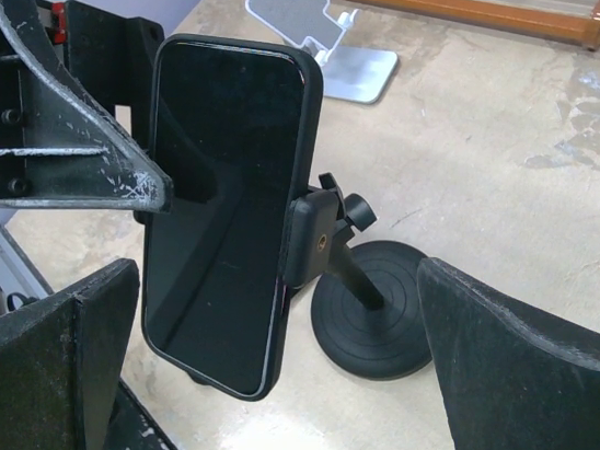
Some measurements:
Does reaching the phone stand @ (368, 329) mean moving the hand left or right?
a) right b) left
a) right

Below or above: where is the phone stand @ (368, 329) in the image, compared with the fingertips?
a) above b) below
b) below

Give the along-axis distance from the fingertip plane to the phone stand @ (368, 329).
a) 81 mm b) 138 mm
a) 81 mm

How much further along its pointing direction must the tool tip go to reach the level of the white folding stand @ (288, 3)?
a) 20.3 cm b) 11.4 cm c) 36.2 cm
c) 36.2 cm

